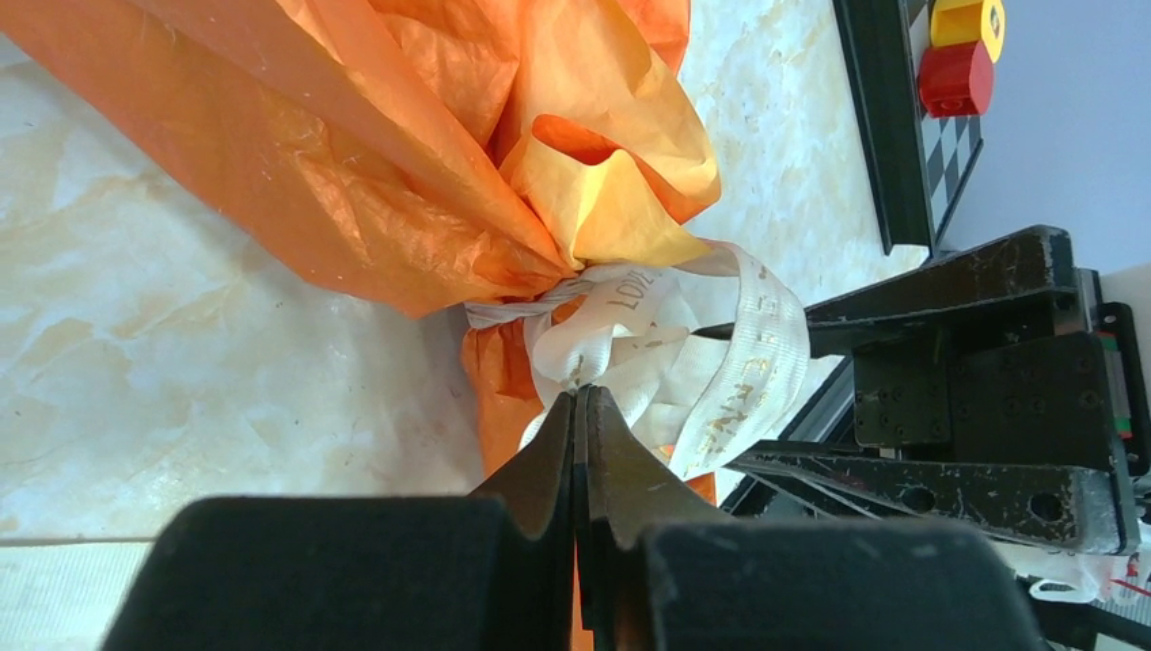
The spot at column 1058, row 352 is 6 inches above the table.
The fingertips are 3 inches off the table.
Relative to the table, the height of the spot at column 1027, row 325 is 6 inches.
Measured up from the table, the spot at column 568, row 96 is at 2 inches.
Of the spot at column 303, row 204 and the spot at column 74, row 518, the spot at column 303, row 204 is higher.
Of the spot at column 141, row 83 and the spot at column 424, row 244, the spot at column 424, row 244 is higher.
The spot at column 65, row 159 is 0 inches above the table.
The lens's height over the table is 7 inches.
